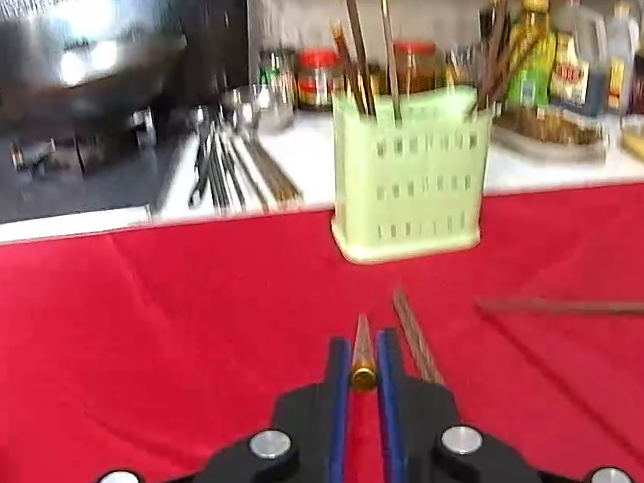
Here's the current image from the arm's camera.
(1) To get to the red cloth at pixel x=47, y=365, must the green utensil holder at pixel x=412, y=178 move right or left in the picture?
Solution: left
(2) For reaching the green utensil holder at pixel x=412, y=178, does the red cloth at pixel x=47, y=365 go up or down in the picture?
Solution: up
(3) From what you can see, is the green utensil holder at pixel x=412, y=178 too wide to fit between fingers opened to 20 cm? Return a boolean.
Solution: false
